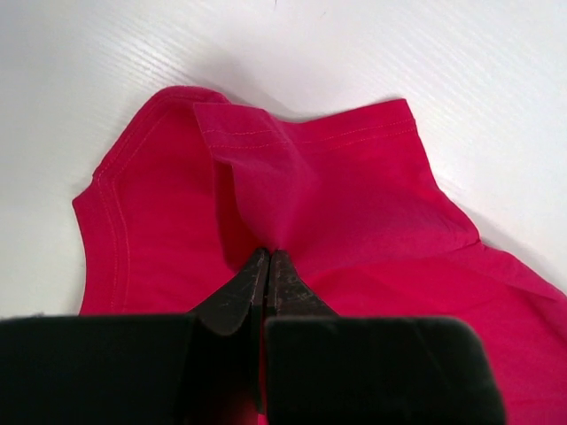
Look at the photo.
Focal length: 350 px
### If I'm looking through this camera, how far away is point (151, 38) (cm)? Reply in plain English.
In this image, the depth of point (151, 38) is roughly 19.7 cm.

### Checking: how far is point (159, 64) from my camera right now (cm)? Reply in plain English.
In camera coordinates, point (159, 64) has a depth of 20.2 cm.

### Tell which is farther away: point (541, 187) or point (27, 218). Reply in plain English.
Given point (541, 187) and point (27, 218), the farther one from the lens is point (541, 187).

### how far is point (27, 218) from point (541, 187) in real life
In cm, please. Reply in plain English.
The segment joining point (541, 187) and point (27, 218) has a length of 38.0 cm.

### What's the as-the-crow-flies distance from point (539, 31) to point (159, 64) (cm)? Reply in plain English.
The distance from point (539, 31) to point (159, 64) is 25.8 cm.

